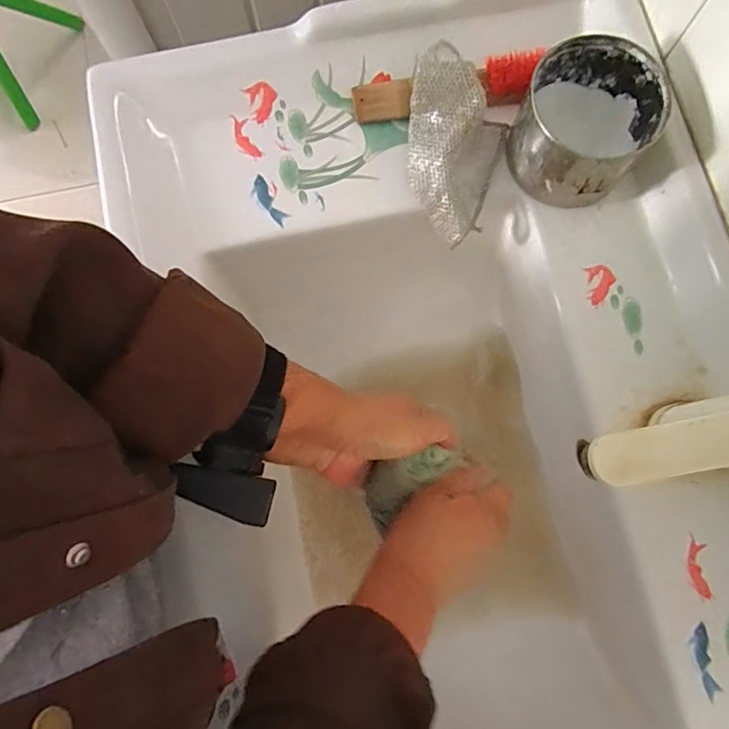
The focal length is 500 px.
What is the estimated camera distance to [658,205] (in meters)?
0.406

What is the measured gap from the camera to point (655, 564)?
380mm

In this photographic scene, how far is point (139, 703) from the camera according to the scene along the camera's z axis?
8.01 inches

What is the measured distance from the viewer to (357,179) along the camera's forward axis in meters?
0.438

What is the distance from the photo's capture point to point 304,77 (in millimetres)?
447

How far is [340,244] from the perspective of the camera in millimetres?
441

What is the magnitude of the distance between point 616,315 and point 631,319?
1.2cm

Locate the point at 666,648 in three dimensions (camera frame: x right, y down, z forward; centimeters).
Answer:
(21.9, 20.7, 35.8)

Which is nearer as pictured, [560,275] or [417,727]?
[417,727]

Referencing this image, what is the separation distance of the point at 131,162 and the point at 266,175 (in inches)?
4.82

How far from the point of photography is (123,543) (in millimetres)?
226

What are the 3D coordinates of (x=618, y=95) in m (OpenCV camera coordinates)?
(0.209, -0.221, 0.413)

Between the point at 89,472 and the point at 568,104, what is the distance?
448 mm

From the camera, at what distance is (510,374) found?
19.67 inches

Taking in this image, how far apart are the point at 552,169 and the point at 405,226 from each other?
123mm

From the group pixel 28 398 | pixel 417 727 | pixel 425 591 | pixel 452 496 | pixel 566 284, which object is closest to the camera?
pixel 28 398

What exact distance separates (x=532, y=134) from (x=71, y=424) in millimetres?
371

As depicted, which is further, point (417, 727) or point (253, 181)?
point (253, 181)

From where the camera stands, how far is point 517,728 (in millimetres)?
390

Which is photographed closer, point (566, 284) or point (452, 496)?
point (452, 496)

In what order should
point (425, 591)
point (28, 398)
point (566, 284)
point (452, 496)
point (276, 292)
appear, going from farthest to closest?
point (276, 292) > point (566, 284) > point (452, 496) > point (425, 591) > point (28, 398)

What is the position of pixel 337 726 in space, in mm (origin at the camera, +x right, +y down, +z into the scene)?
(-13, 174, 239)

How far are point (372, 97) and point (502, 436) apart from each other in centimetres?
33.6
